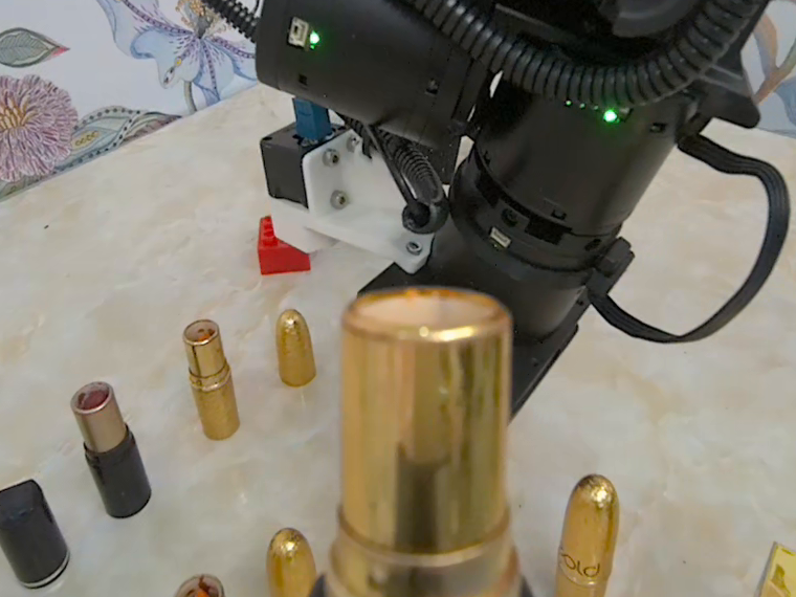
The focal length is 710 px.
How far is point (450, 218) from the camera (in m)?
0.229
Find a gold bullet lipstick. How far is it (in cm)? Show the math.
Position in the image: (213, 385)
Edges: (196, 321), (225, 438)
Span in pixels = sqrt((225 - 196)^2 + (438 - 321)^2) = 121 px
Real span ≈ 6.0 cm
Depth = focal length * real span / span in pixels = 710 * 6.0 / 121 = 35.2 cm
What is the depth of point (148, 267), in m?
0.467
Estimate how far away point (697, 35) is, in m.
0.148
